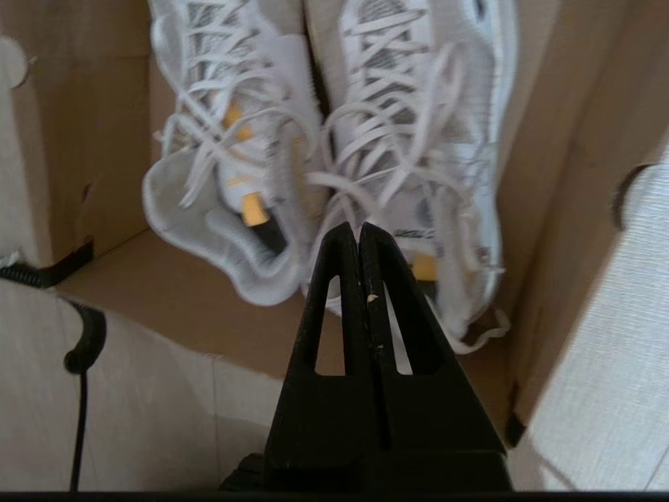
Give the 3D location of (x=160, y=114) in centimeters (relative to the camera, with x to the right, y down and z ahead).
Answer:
(-13.4, -10.5, 33.9)

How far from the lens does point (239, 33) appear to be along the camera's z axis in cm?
22.4

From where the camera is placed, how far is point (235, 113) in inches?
9.29

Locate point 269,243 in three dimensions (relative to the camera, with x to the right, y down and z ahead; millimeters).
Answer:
(-39, -4, 264)

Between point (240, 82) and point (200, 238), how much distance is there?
8.7 centimetres

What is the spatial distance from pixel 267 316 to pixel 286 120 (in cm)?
16.2

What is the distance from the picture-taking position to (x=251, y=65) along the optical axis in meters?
0.23

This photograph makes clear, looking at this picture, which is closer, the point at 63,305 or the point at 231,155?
the point at 231,155

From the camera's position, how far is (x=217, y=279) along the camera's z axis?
0.36 meters

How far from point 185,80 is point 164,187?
2.39 inches

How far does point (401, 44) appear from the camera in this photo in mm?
231

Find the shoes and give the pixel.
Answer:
(345, 140)

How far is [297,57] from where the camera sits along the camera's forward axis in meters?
0.23

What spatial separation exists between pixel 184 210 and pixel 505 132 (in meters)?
0.19

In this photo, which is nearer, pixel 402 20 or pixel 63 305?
pixel 402 20

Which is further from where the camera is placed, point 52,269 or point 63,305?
point 63,305

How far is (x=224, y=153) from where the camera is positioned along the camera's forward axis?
0.24m

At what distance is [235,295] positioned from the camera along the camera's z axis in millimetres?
351
